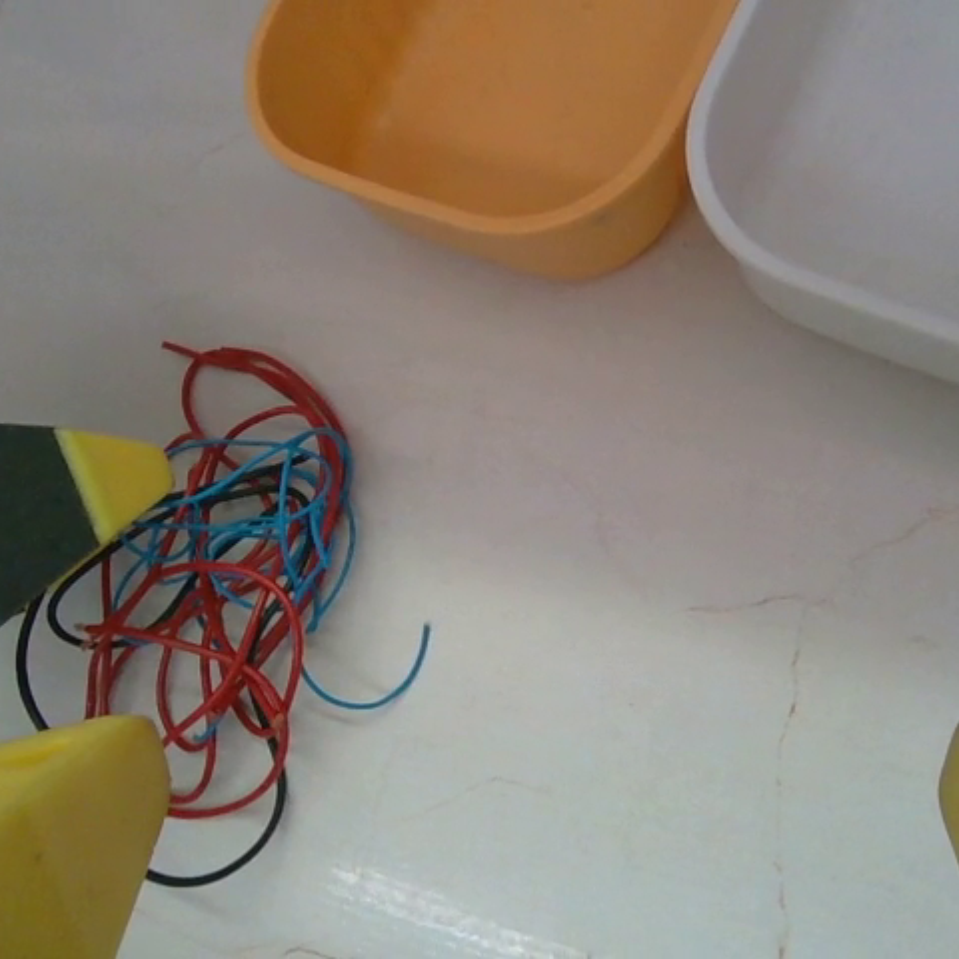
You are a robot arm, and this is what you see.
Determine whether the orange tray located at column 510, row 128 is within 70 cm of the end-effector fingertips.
Yes
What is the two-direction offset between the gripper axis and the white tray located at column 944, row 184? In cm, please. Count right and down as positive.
13.1, -4.3
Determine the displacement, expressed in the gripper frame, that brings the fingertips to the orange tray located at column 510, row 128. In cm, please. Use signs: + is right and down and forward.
-1.7, -5.7, 27.3
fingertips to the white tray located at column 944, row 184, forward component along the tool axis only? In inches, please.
8.3
